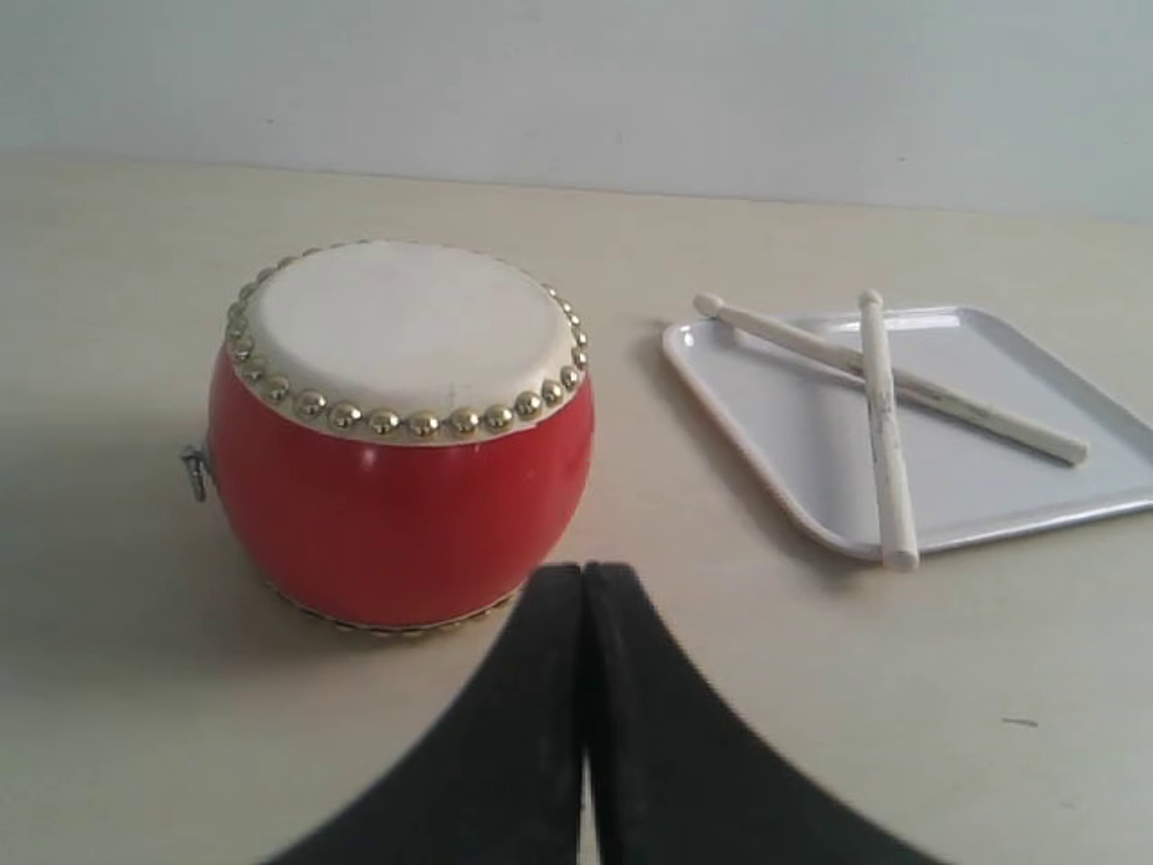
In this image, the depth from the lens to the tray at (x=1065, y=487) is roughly 45.9 centimeters.
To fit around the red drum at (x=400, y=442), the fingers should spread 13.0 centimeters.
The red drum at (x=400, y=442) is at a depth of 26.7 centimeters.
